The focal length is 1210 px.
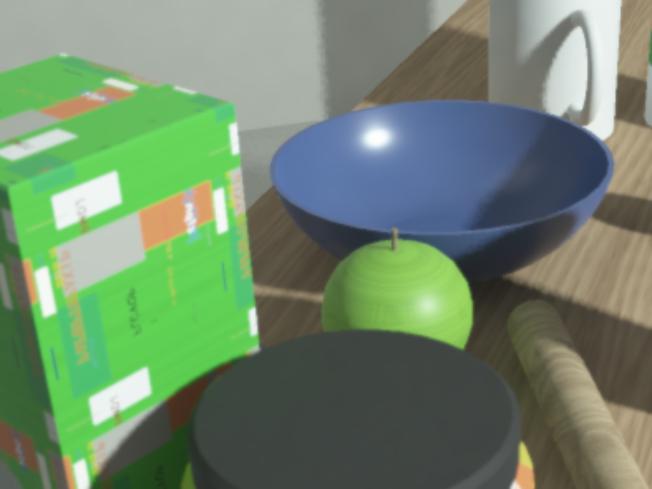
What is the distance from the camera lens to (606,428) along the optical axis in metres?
0.459

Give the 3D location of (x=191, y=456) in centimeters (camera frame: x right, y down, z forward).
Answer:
(-3.2, 5.1, 28.8)

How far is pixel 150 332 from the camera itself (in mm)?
313

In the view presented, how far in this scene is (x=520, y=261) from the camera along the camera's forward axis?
58.2cm

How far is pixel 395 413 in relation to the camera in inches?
11.61

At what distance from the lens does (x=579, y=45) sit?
746 mm

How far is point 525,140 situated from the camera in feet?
2.279

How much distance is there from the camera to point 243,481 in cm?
27.5

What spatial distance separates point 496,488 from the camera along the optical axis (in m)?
0.277

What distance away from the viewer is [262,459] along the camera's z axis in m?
0.282
